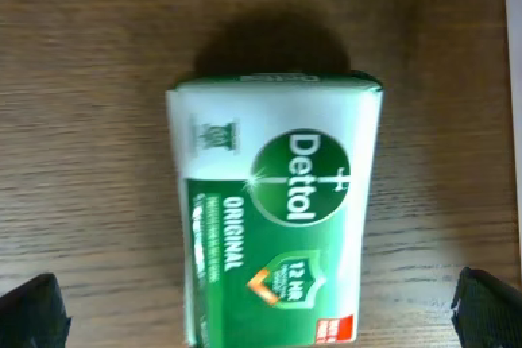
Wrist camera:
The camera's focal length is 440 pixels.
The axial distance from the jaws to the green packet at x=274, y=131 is 3.1 cm.
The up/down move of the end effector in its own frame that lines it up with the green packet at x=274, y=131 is 2.5 cm up.
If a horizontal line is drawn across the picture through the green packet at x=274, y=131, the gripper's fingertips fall below it.
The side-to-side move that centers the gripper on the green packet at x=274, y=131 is 0.3 cm right.
